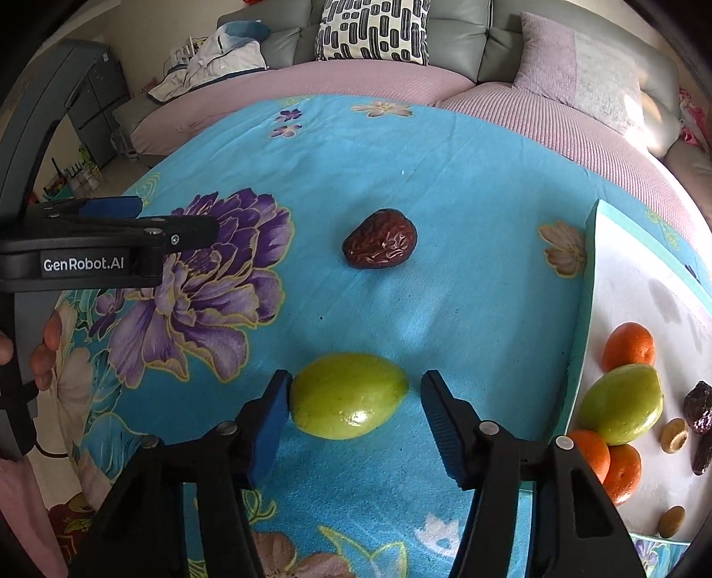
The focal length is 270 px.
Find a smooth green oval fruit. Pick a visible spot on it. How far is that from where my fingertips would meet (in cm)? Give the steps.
Where the fingertips would meet: pixel (356, 380), depth: about 12.9 cm
Smooth green oval fruit: pixel (342, 396), depth: about 10.1 cm
Forward = object depth - fingertip depth = 10.1 - 12.9 = -2.8 cm
Right of the fingertips: about -0.6 cm
Down from the fingertips: about -0.2 cm
Total distance = sqrt(forward^2 + right^2 + down^2) = sqrt((-2.8)^2 + (-0.6)^2 + (-0.2)^2) = 2.9 cm
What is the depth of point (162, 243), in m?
0.076
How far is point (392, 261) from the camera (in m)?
0.155
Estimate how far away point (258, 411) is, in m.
0.086
